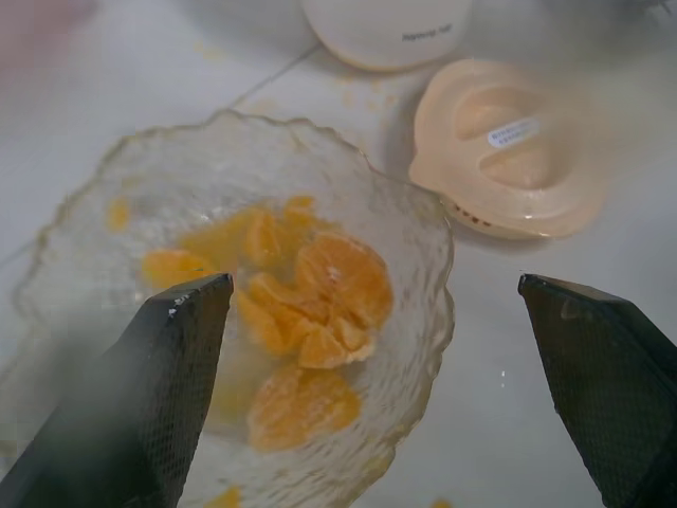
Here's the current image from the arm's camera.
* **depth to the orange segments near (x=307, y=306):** 0.211 meters
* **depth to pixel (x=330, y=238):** 0.223 meters
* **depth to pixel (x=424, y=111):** 0.264 meters
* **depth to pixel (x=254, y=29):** 0.308 meters
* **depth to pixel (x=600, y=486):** 0.071 meters
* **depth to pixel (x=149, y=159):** 0.203 meters
